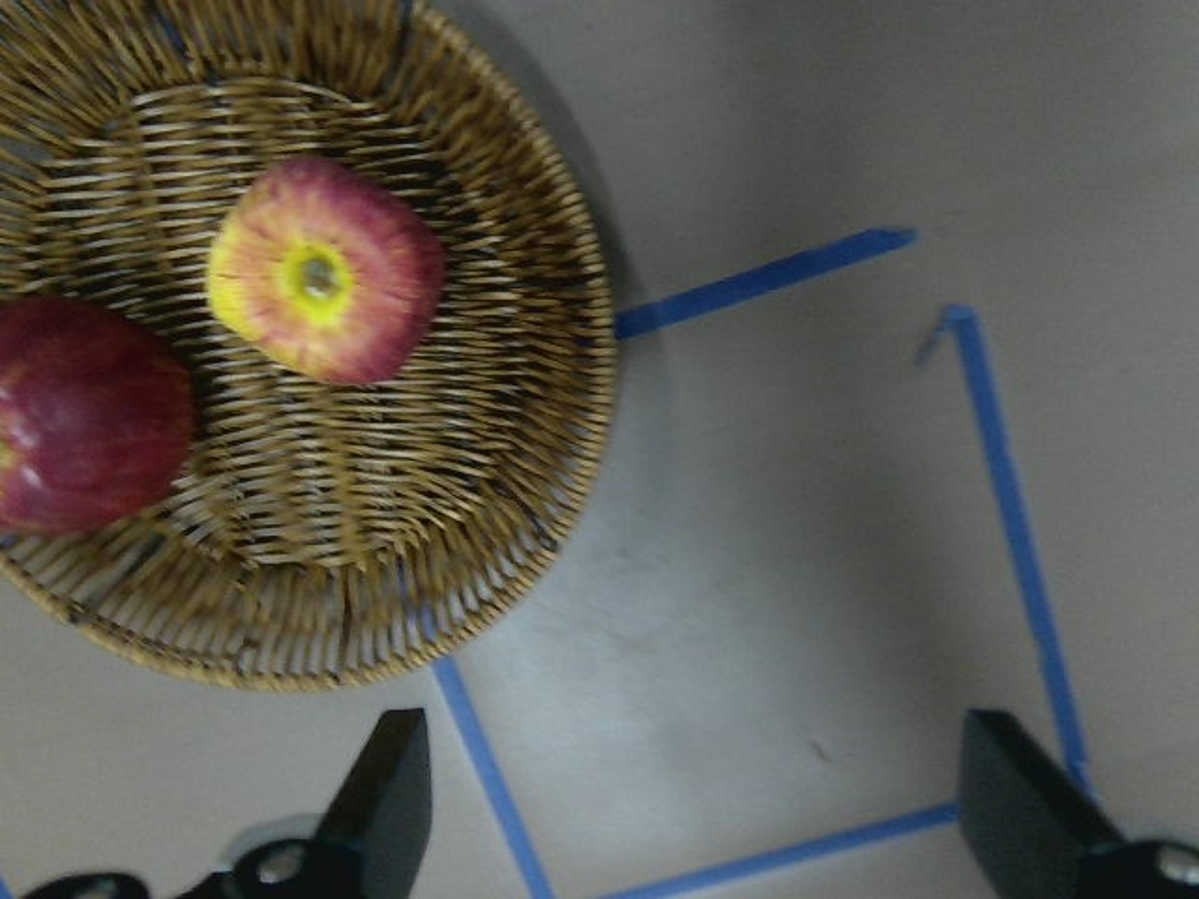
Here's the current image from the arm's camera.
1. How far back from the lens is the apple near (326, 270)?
I'd say 0.257 metres.
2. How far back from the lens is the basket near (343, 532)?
I'd say 0.341 metres.
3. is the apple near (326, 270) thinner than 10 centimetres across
Yes
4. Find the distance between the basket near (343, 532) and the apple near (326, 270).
Roughly 0.121 metres.
